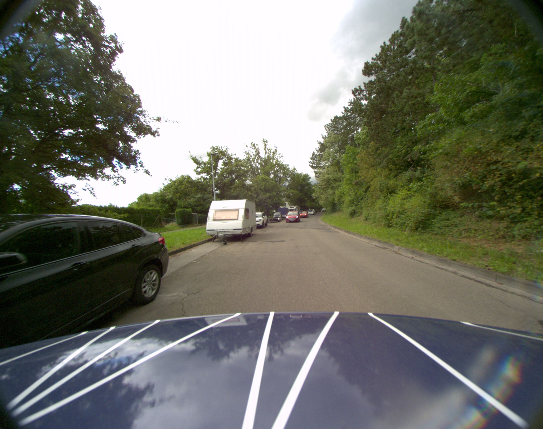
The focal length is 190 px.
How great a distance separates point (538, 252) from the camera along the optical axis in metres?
4.29

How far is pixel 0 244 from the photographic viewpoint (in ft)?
6.04

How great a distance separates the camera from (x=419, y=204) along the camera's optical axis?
764cm

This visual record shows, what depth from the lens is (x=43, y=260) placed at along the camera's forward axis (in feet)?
9.68

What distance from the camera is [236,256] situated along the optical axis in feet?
25.0

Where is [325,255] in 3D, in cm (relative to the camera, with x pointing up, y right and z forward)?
(-155, 213, 764)

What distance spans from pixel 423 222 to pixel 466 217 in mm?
1143

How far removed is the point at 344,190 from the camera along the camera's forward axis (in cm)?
2302

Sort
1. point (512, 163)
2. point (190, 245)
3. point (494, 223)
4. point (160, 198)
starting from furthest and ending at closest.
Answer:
point (160, 198) > point (190, 245) > point (494, 223) > point (512, 163)

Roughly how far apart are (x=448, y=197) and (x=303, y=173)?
62377 millimetres

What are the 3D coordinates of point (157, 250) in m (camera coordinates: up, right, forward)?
(-0.69, -2.37, 3.93)

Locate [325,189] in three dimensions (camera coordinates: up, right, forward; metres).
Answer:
(5.18, 10.05, 36.59)

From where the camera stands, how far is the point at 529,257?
4.29m

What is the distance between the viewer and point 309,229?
18341 mm

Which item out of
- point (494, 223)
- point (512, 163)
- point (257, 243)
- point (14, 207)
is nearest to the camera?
point (512, 163)

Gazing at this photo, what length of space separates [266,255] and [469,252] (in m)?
6.24

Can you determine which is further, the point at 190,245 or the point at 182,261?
the point at 190,245

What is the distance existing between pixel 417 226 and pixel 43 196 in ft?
40.7

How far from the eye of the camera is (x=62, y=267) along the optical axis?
90.8 inches

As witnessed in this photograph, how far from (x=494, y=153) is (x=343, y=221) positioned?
1408 centimetres

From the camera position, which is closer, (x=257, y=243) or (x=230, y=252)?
(x=230, y=252)

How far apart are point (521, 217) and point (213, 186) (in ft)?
54.7

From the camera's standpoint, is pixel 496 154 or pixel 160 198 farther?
pixel 160 198
